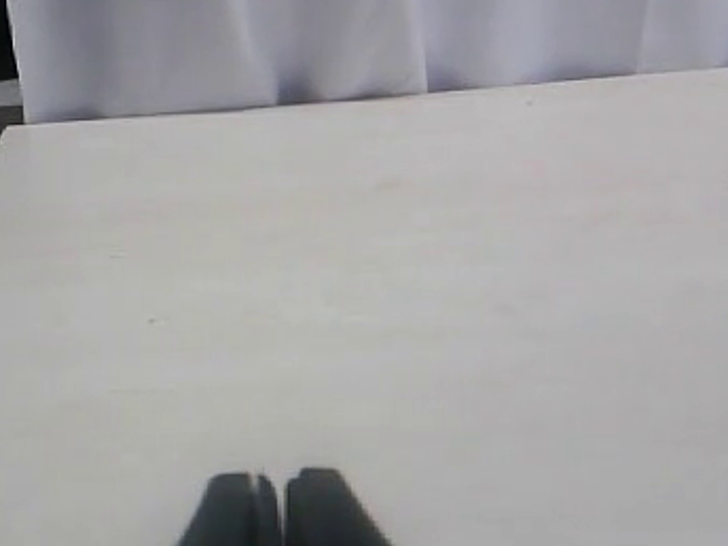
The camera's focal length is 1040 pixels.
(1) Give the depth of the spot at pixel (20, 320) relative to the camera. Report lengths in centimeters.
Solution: It's roughly 48 centimeters from the lens.
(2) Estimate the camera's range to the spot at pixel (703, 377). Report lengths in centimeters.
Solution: Maybe 42 centimeters.
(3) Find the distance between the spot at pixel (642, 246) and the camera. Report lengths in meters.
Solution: Around 0.50 meters.
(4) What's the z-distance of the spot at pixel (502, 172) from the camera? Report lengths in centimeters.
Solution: 57 centimeters from the camera.
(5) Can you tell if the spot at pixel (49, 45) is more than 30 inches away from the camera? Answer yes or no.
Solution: no
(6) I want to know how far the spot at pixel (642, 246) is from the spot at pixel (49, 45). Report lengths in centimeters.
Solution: It's about 37 centimeters.
